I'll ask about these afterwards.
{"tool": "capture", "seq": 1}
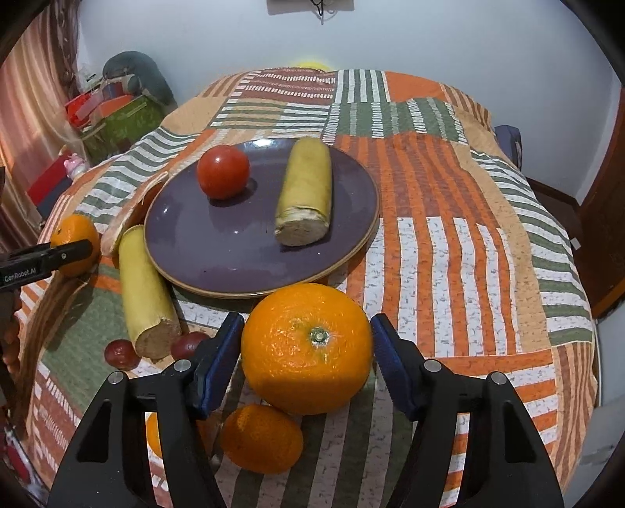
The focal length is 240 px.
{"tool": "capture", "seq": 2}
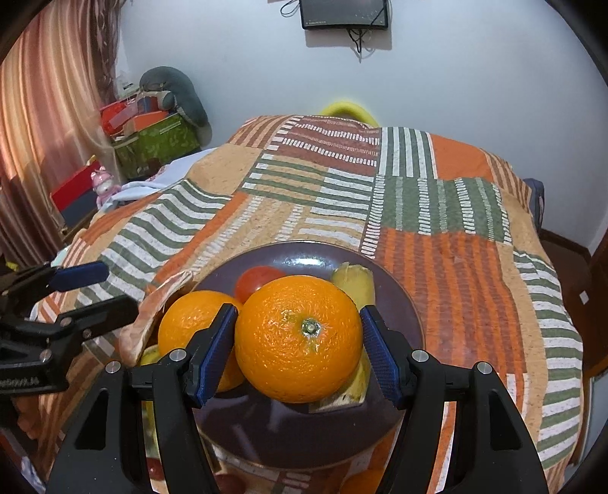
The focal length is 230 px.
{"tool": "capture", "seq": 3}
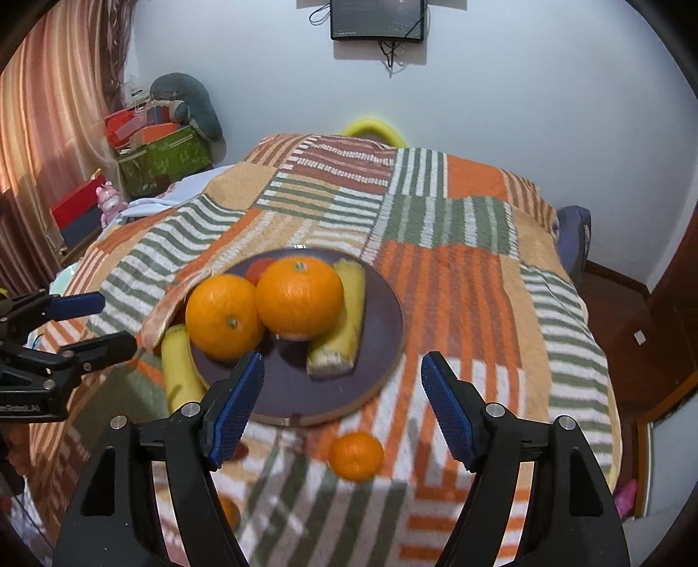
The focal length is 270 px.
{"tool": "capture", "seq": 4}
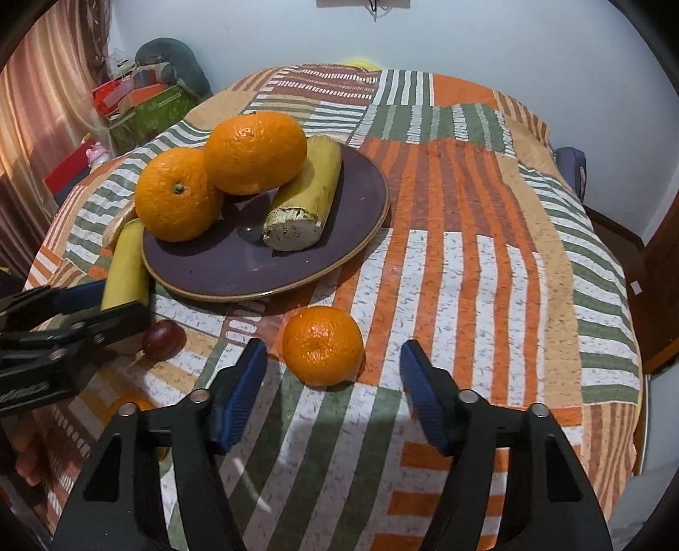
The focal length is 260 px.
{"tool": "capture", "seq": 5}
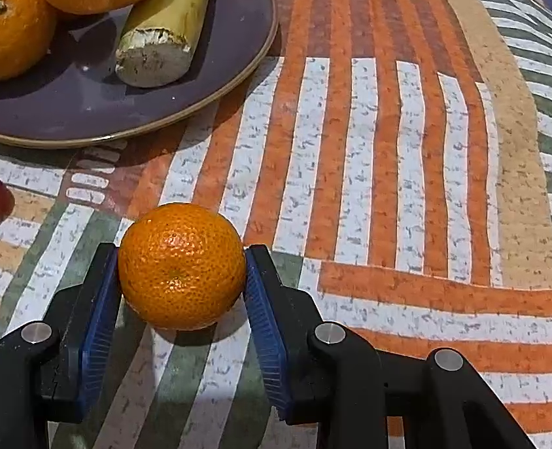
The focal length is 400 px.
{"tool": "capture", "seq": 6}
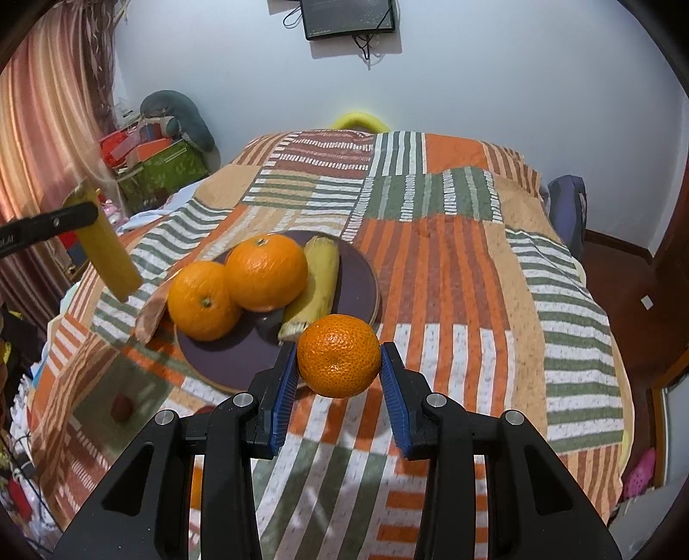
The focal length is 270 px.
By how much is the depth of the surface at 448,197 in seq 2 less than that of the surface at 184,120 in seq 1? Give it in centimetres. 6.5
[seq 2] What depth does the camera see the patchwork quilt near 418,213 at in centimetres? 29.0
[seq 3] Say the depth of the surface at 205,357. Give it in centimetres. 20.0
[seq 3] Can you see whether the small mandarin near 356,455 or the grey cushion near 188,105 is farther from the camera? grey cushion
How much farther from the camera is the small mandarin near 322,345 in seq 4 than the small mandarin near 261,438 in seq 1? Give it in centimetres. 2.7
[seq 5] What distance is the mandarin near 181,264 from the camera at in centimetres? 10.1
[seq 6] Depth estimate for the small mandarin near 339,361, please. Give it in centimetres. 9.9
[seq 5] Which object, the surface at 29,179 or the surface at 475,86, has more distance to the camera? surface at 475,86
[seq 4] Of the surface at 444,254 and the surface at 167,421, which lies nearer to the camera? surface at 167,421
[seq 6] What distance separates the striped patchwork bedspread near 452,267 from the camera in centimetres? 25.6
